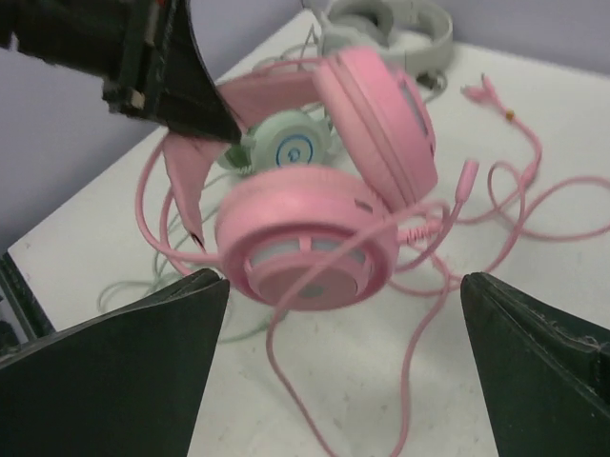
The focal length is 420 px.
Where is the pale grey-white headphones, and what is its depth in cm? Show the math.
Location: (357, 21)
Edge pixels: (319, 38), (452, 38)
Apparent span = 452 - 319 = 133 px
Real span: about 19.5 cm
Depth = focal length * real span / apparent span = 420 * 19.5 / 133 = 61.6 cm
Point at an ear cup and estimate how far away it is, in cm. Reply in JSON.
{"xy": [293, 211], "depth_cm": 19.7}
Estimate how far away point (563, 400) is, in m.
0.08
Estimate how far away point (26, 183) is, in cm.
66.1
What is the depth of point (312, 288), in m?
0.22
